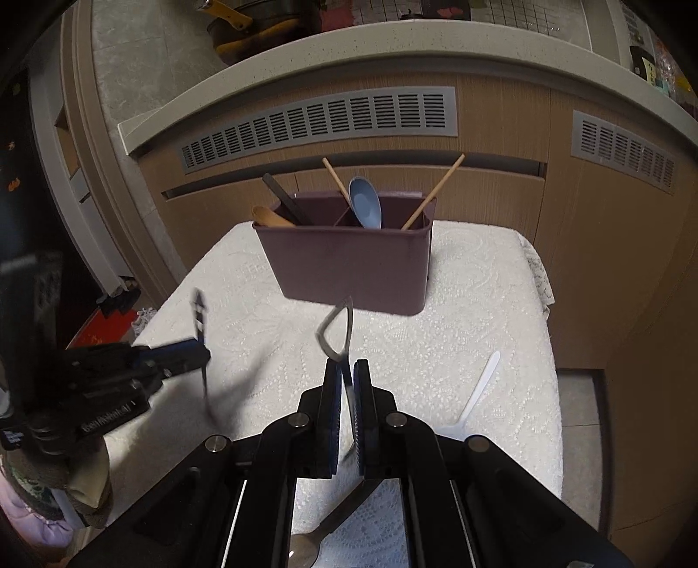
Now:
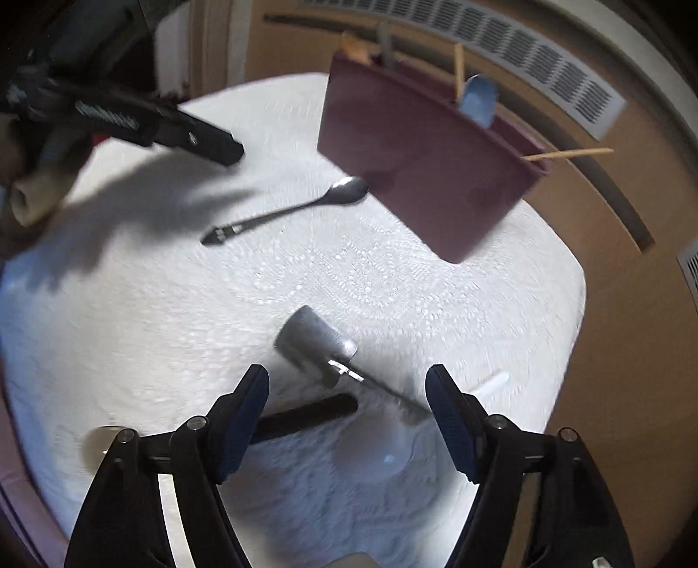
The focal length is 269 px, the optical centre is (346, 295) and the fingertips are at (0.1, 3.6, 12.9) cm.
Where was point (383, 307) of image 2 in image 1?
[393, 371]
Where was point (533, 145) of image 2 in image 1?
[415, 198]
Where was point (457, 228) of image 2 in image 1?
[405, 293]
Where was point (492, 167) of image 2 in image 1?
[397, 246]
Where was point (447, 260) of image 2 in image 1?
[414, 314]
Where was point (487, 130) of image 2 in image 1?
[379, 230]
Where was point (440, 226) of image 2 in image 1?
[394, 299]
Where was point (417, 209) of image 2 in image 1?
[374, 297]
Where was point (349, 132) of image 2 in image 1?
[300, 276]
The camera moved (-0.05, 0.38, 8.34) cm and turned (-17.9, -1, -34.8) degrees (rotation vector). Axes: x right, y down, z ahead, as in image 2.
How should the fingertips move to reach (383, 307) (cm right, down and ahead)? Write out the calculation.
In image 1: (393, 371)
Lens distortion: small
Without the rotation = (393, 371) rotated by (17.9, 1, 34.8) degrees = (370, 304)
Shift in x = 370 - 383 = -13 px
Pixels from centre = 370 - 346 = 24 px
Depth = (focal length × move right - pixels from centre × move ahead) / shift = (269 × (-0.05) - 24 × 8.34) / (-13) = (-13.45 - 200.16) / (-13) = -213.61 / (-13) = 16.4 cm
Right of the camera = (x - centre x) × depth / focal length = (383 - 346) × 16.4 / 269 = 2.3 cm
Down from the camera = (y - centre y) × depth / focal length = (307 - 295) × 16.4 / 269 = 0.7 cm
Offset = (right, down, depth) - fingertips = (2.3, 0.7, 16.4) - (0.1, 3.6, 12.9) = (2.2, -2.9, 3.5) cm
Is that point where the fingertips would close? no
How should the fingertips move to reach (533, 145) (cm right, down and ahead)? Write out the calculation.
In image 1: (415, 198)
Lens distortion: too large to triangulate
Estimated depth ≈ 14.9 cm
Right of the camera ≈ 14.8 cm
Down from the camera ≈ -11.9 cm
Offset = (right, down, depth) - fingertips = (14.8, -11.9, 14.9) - (0.1, 3.6, 12.9) = (14.7, -15.5, 2.0) cm
Is that point where the fingertips would close? no
